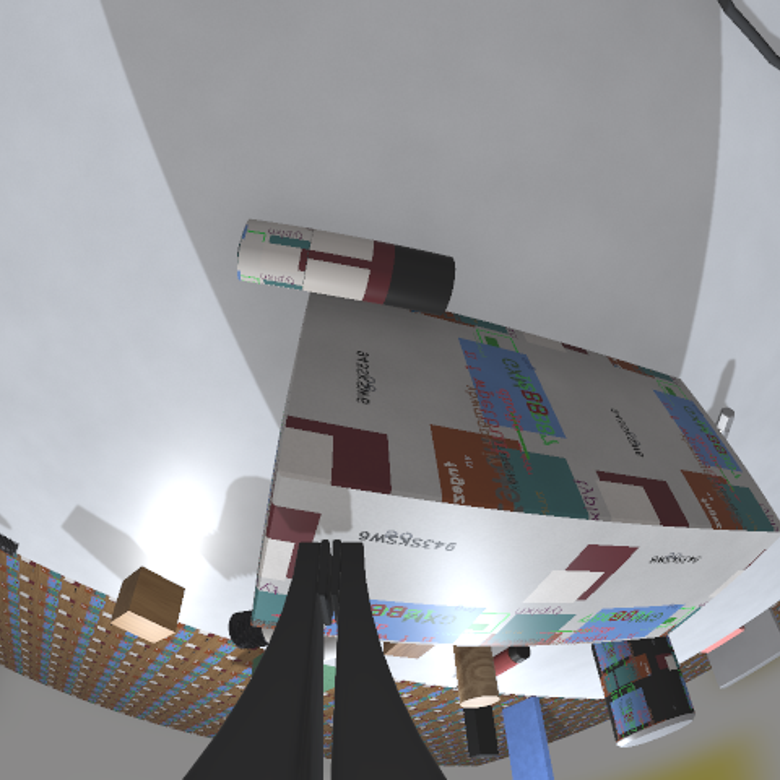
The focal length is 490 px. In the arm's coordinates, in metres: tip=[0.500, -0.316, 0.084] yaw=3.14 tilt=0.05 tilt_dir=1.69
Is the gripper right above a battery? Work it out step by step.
Battery: at (345, 267)
Spot straight below the gripper: (333, 542)
Gap right in the image ≈ 0.003 m
Gap up in the image ≈ 0.037 m
Image right, in the arm's axes = (cos(yaw), sin(yaw)) = (cos(3.14), sin(3.14)) = (-1.000, 0.002)
Image up, in the arm's axes = (-sin(yaw), cos(yaw)) = (-0.002, -1.000)
Move = gap right · image right + gap up · image up = 0.003 · (-1.000, 0.002) + 0.037 · (-0.002, -1.000) = (-0.003, -0.037) m
New position = tip + move = (0.500, -0.316) + (-0.003, -0.037) = (0.497, -0.353) m
Distance to move = √((-0.003)² + (-0.037)²) = 0.037 m
Lined up (within 0.02 m)? 0.037 ≥ 0.02, so no
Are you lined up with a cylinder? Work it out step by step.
Cylinder: at (475, 676)
Spot straight below the gripper: (333, 542)
Gap right in the image ≈ 0.079 m
Gap up in the image ≈ -0.261 m
Image right, in the arm's axes = (cos(yaw), sin(yaw)) = (cos(3.14), sin(3.14)) = (-1.000, 0.002)
Image up, in the arm's axes = (-sin(yaw), cos(yaw)) = (-0.002, -1.000)
Move = gap right · image right + gap up · image up = 0.079 · (-1.000, 0.002) + (-0.261) · (-0.002, -1.000) = (-0.078, 0.261) m
New position = tip + move = (0.500, -0.316) + (-0.078, 0.261) = (0.422, -0.055) m
Distance to move = √((-0.078)² + 0.261²) = 0.272 m
Lined up (within 0.02 m)? 0.272 ≥ 0.02, so no
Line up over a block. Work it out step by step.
Block: at (148, 605)
Spot straight below the gripper: (333, 542)
Gap right in the image ≈ -0.138 m
Gap up in the image ≈ -0.176 m
Image right, in the arm's axes = (cos(yaw), sin(yaw)) = (cos(3.14), sin(3.14)) = (-1.000, 0.002)
Image up, in the arm's axes = (-sin(yaw), cos(yaw)) = (-0.002, -1.000)
Move = gap right · image right + gap up · image up = -0.138 · (-1.000, 0.002) + (-0.176) · (-0.002, -1.000) = (0.138, 0.176) m
New position = tip + move = (0.500, -0.316) + (0.138, 0.176) = (0.638, -0.140) m
Distance to move = √(0.138² + 0.176²) = 0.224 m
Lined up before moving (within 0.02 m)? 0.224 ≥ 0.02, so no
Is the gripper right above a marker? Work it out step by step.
Marker: at (509, 658)
Spot straight below the gripper: (333, 542)
Gap right in the image ≈ 0.120 m
Gap up in the image ≈ -0.307 m
Image right, in the arm's axes = (cos(yaw), sin(yaw)) = (cos(3.14), sin(3.14)) = (-1.000, 0.002)
Image up, in the arm's axes = (-sin(yaw), cos(yaw)) = (-0.002, -1.000)
Move = gap right · image right + gap up · image up = 0.120 · (-1.000, 0.002) + (-0.307) · (-0.002, -1.000) = (-0.119, 0.307) m
New position = tip + move = (0.500, -0.316) + (-0.119, 0.307) = (0.381, -0.009) m
Distance to move = √((-0.119)² + 0.307²) = 0.329 m
Lined up (within 0.02 m)? 0.329 ≥ 0.02, so no
